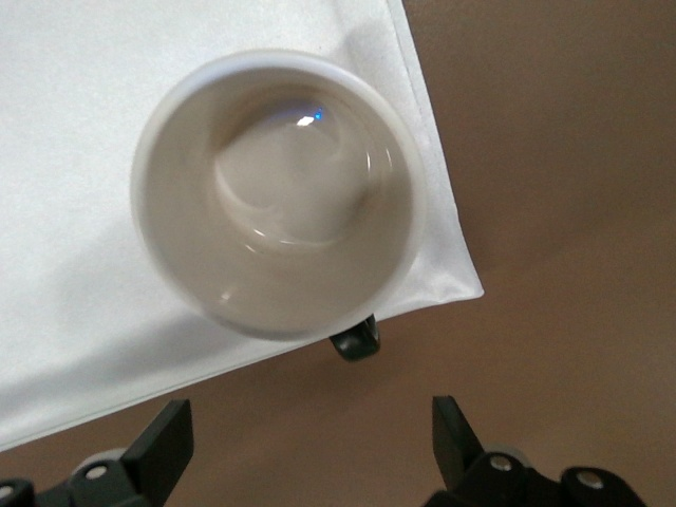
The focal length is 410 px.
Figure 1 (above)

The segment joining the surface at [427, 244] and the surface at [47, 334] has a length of 22.4 cm.
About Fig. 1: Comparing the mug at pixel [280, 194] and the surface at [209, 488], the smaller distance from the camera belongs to the mug at pixel [280, 194].
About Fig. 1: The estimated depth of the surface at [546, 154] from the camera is 21.9 cm.
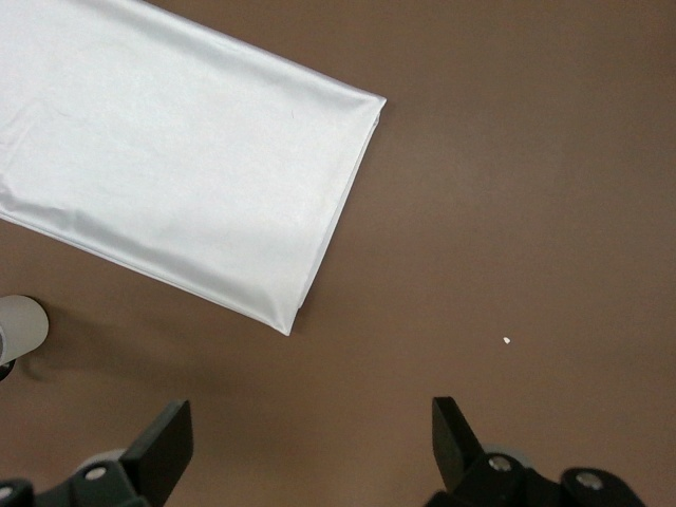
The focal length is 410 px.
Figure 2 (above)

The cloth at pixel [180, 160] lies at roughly 56.9 cm from the camera.
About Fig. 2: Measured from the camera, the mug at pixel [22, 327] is 54.7 cm away.
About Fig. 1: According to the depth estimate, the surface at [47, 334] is 23.6 cm from the camera.
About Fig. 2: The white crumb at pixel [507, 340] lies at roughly 59.2 cm from the camera.
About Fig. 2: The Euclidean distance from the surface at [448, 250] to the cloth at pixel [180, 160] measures 39.7 cm.
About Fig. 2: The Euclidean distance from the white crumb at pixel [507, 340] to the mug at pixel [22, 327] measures 67.6 cm.
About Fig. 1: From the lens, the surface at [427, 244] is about 22.0 cm away.
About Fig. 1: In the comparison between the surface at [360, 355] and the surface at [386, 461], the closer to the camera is the surface at [360, 355].
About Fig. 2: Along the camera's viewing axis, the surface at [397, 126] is 56.0 cm out.
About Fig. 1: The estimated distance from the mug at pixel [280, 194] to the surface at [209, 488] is 21.6 cm.
